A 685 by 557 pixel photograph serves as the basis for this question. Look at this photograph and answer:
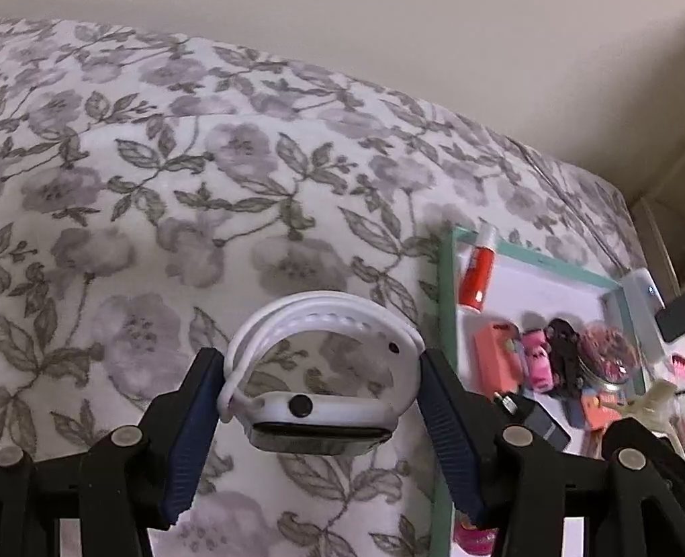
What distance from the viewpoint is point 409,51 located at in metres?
0.445

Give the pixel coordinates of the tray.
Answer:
(442, 469)

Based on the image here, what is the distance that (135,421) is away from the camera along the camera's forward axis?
0.213 m

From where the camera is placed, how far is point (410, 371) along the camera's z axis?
0.121 metres

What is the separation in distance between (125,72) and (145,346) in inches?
12.27

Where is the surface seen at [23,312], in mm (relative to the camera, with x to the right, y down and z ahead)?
(-214, 27, 217)

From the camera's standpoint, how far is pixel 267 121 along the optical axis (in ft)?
1.203

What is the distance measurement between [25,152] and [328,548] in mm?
393

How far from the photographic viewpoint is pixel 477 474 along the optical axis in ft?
0.241

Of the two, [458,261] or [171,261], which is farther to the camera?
[458,261]

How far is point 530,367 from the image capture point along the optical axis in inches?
10.52

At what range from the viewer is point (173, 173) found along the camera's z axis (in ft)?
1.029

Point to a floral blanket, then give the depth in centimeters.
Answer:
(51, 261), 24.2 centimeters

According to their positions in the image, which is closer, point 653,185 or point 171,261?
point 171,261

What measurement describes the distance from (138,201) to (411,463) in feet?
0.905

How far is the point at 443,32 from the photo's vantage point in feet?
1.385

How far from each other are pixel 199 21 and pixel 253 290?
0.376 m

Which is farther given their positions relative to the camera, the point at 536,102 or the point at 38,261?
the point at 536,102

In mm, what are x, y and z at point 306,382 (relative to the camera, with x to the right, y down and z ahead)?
(-23, 68, 261)

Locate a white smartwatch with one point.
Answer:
(320, 381)
